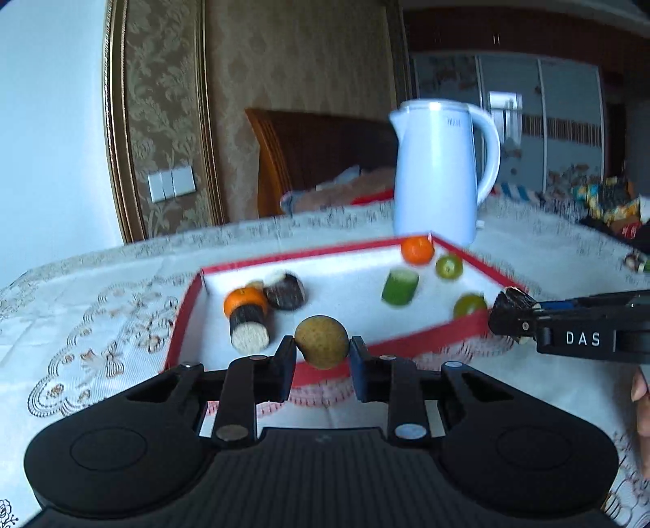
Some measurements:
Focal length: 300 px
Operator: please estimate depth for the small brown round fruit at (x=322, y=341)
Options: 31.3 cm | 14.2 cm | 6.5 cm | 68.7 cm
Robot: 14.2 cm
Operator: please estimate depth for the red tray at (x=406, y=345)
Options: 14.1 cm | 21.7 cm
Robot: 21.7 cm
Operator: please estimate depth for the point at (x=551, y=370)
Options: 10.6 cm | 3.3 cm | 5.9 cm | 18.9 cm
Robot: 18.9 cm
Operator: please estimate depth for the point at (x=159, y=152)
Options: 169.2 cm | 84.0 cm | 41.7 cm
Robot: 84.0 cm
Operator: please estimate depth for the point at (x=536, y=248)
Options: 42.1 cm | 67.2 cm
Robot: 42.1 cm
